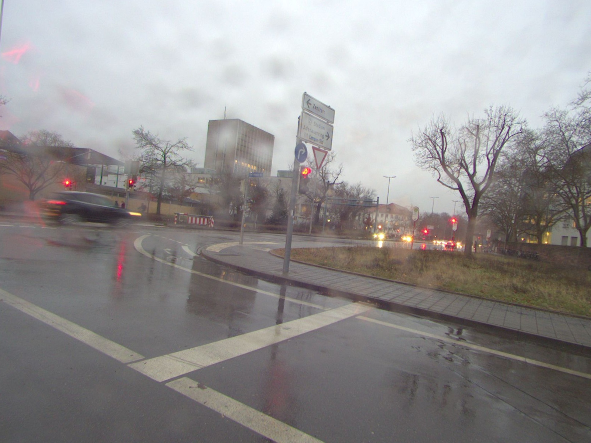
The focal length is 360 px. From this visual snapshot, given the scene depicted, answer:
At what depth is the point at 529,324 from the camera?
25.0 ft

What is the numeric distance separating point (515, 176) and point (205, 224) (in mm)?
37829

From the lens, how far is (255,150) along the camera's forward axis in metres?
11.2

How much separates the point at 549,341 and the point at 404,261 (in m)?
8.13

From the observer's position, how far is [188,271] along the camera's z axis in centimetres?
1005

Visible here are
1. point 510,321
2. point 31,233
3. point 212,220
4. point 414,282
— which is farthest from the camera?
point 212,220

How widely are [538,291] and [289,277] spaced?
24.4ft

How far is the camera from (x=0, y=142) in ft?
35.8

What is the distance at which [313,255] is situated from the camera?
15324mm

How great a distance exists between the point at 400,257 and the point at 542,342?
8768 mm

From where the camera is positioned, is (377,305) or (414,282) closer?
(377,305)

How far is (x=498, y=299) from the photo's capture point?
9812 mm

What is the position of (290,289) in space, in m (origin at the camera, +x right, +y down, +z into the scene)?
(-0.13, 1.63, 9.02)

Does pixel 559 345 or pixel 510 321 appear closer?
pixel 559 345

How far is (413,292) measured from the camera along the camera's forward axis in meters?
9.98

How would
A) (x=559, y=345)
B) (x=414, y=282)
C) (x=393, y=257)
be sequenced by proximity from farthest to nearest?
(x=393, y=257), (x=414, y=282), (x=559, y=345)

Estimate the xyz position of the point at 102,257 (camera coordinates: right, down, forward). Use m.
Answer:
(-5.37, 0.96, 10.24)

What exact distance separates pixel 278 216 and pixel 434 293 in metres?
69.2

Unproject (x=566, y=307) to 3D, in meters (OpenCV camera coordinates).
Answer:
(7.26, 2.22, 9.56)

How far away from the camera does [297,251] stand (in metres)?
16.8

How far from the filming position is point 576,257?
127 ft

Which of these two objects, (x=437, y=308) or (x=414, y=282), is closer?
(x=437, y=308)

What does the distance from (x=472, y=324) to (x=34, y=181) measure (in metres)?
56.6
